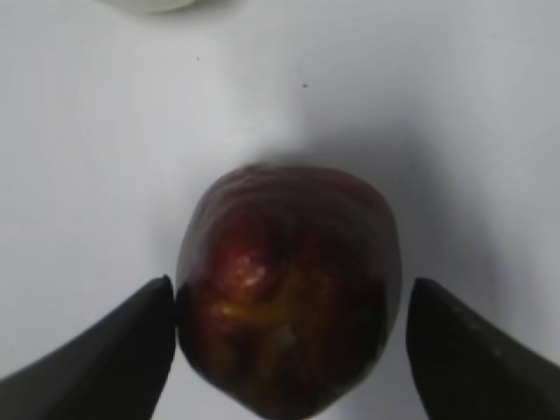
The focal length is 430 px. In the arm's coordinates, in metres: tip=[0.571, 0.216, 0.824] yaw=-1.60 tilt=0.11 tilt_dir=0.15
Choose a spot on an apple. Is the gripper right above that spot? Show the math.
Apple: at (289, 283)
Spot straight below the gripper: (290, 314)
Offset right in the picture ≈ -0.001 m
Offset up in the picture ≈ 0.020 m
Picture right, in the arm's axes = (cos(yaw), sin(yaw)) = (cos(-1.60), sin(-1.60)) = (-0.029, -1.000)
Picture up, in the arm's axes = (-sin(yaw), cos(yaw)) = (1.000, -0.029)
Move = offset right · picture right + offset up · picture up = -0.001 · (-0.029, -1.000) + 0.020 · (1.000, -0.029) = (0.020, 0.000) m
Goal = tip + move = (0.571, 0.216) + (0.020, 0.000) = (0.591, 0.216) m
Length of the move = √(0.020² + 0.000²) = 0.02000 m
Lined up (within 0.02 m)? 0.02000 ≥ 0.02, so no
